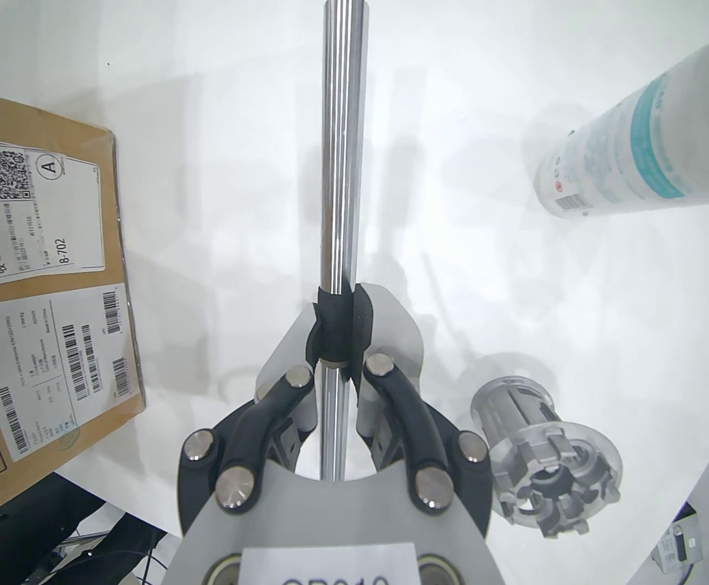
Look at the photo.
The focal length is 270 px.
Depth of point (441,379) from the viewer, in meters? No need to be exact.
About 0.16m from the camera.
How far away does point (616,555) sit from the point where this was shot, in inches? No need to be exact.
Maybe 6in.
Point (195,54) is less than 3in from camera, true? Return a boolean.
false
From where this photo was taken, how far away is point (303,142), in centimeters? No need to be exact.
That's 15cm.
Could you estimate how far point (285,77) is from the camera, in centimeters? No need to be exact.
It's about 15cm away.
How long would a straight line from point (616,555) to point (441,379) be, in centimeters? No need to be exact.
About 19cm apart.
